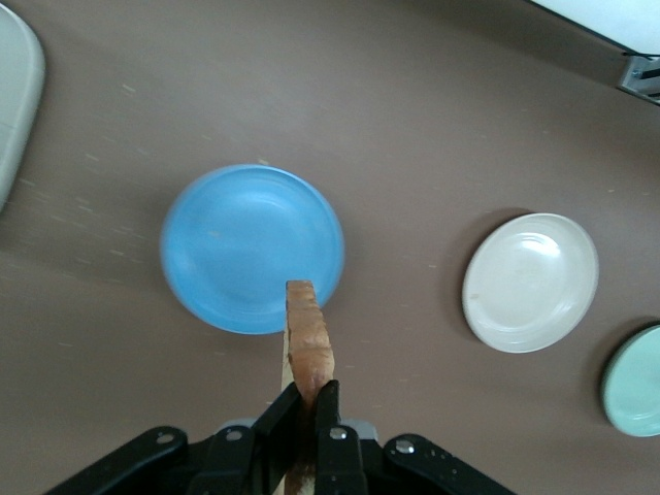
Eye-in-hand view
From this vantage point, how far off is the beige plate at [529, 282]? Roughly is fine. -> 553 mm
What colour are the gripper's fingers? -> Black
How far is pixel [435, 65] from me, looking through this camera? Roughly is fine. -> 467 mm
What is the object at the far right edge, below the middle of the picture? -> A pale green dish
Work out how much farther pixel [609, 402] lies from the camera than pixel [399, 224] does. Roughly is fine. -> 123 mm
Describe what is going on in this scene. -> A black gripper is holding a piece of bread over a brownish-grey surface. A blue plate, a white plate and part of a pale green dish sit on the surface. Parts of other pale objects show at the upper left edge and the top right corner.
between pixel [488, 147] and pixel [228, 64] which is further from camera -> pixel [488, 147]
